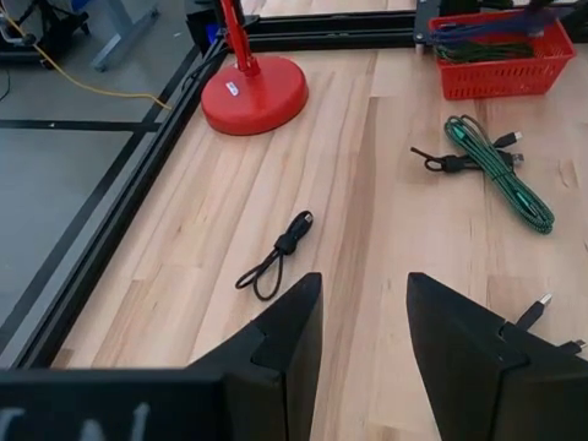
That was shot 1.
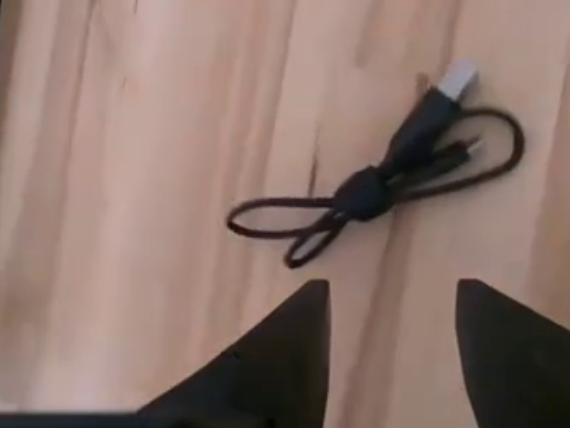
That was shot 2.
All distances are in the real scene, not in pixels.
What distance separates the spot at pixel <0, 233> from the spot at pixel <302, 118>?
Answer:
approx. 18.6 cm
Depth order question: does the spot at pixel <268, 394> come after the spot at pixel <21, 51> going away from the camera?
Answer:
no
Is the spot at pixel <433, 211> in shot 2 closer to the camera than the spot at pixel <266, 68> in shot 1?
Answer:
yes
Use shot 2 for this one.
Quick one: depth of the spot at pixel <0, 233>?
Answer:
approx. 31.4 cm
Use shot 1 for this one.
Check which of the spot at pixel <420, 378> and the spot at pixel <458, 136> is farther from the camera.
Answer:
the spot at pixel <458, 136>
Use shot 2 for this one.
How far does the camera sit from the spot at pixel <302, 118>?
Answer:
approx. 23.4 cm
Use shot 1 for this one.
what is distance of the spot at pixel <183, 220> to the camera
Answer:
approx. 46.0 cm
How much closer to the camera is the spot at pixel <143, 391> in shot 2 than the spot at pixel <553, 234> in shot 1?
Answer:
7.9 cm
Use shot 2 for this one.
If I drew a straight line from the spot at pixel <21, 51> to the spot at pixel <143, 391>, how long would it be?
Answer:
approx. 19.0 cm
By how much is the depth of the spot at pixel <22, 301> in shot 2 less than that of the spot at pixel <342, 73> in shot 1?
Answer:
26.3 cm
